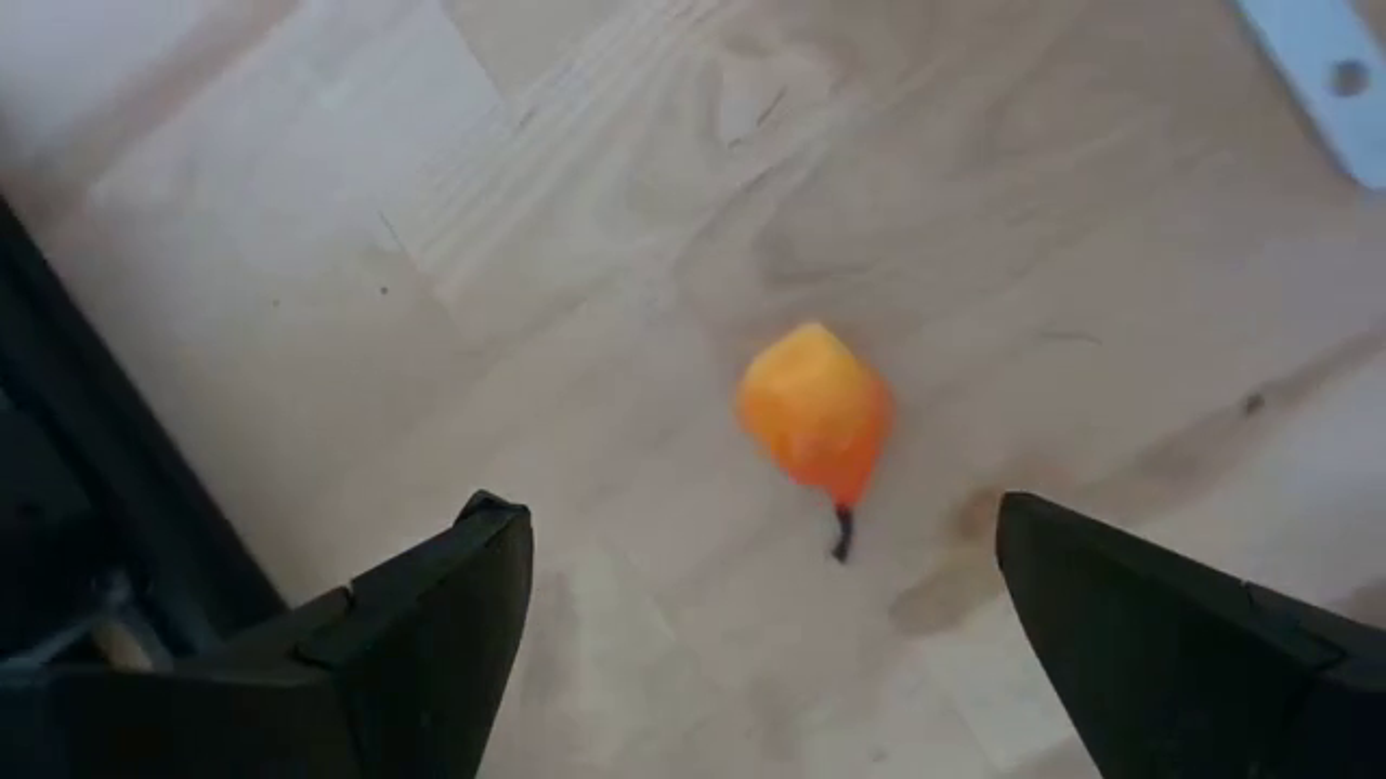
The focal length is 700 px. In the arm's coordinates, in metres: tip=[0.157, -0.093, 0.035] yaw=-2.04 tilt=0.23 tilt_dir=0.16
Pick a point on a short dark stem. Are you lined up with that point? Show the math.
Short dark stem: at (845, 509)
Where the gripper would land: (772, 455)
Error right in the image ≈ 0.016 m
Error up in the image ≈ -0.014 m
Image right, in the arm's axes = (cos(yaw), sin(yaw)) = (cos(-2.04), sin(-2.04)) = (-0.452, -0.892)
Image up, in the arm's axes = (-sin(yaw), cos(yaw)) = (0.892, -0.452)
Move = error right × image right + error up × image up = 0.016 × (-0.452, -0.892) + (-0.014) × (0.892, -0.452) = (-0.020, -0.008) m
New position = tip + move = (0.157, -0.093) + (-0.020, -0.008) = (0.137, -0.101) m
Length of the move = √((-0.020)² + (-0.008)²) = 0.022 m
Lined up (within 0.02 m)? 0.022 ≥ 0.02, so no
